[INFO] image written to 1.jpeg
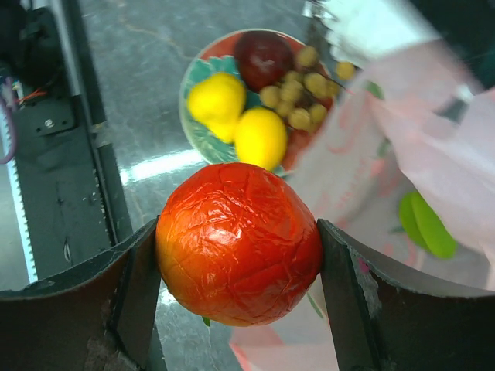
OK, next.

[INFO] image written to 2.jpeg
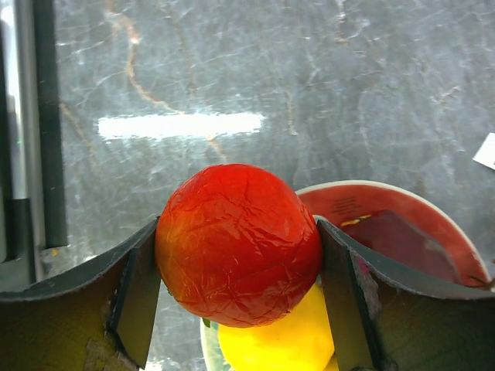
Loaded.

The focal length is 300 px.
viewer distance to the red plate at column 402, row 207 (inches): 8.6
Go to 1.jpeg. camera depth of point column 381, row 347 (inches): 3.1
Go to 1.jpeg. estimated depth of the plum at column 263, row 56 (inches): 14.7
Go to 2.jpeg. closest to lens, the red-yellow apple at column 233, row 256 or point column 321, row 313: red-yellow apple at column 233, row 256
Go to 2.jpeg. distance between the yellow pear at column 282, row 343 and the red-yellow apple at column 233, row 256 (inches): 3.7
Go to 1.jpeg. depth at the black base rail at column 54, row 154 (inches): 17.7
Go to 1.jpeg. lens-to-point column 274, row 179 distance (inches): 5.1
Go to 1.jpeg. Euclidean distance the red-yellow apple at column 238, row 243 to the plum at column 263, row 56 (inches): 12.7
